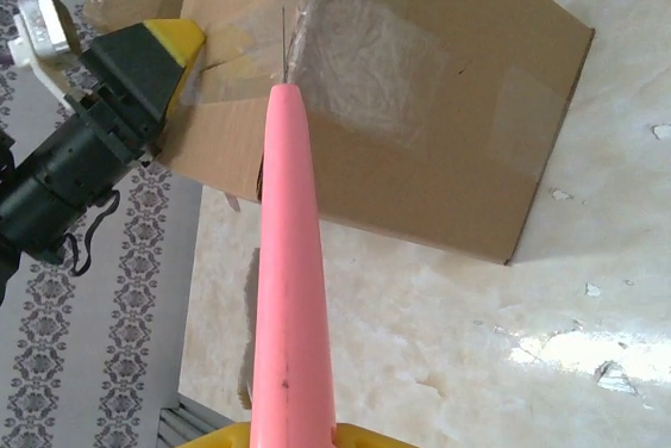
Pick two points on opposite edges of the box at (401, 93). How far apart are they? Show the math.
True size ≈ 20.8 cm
Edges: (206, 46), (557, 132)
Size in the image = √((557 − 206)² + (132 − 46)²) = 361 px
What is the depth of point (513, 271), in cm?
26.8
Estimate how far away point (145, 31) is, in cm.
28.3
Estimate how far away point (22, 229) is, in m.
0.341
